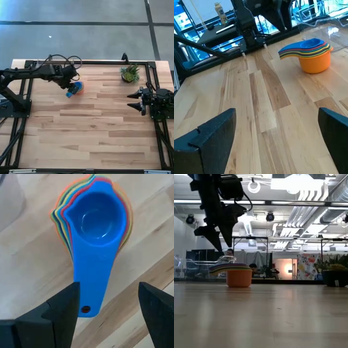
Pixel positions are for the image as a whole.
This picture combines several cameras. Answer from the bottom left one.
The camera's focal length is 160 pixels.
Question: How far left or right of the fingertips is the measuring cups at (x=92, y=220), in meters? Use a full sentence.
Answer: The lateral move that lines the hand up with the measuring cups at (x=92, y=220) is 0.015 m left.

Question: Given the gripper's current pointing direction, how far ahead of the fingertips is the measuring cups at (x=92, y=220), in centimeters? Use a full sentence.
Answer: In the gripper's forward direction, the gap from the tips to the measuring cups at (x=92, y=220) measures 6.1 cm.

